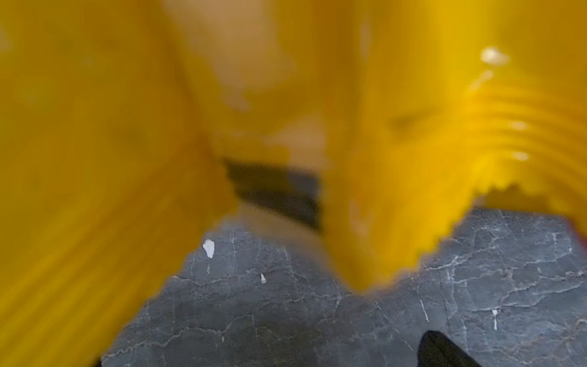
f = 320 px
Estimate depth: the surface at column 490, row 209. Report lengths in mm. Just the number.

190

how far between the surface at column 165, row 287 and the surface at column 310, row 349
Report lengths in mm. Just the number.

77

How much distance separates the camera from the surface at column 165, row 287 in mm? Just the number.

160

From where this photo was taken, how far away is the surface at column 342, row 341 in mm? Just the number.

150

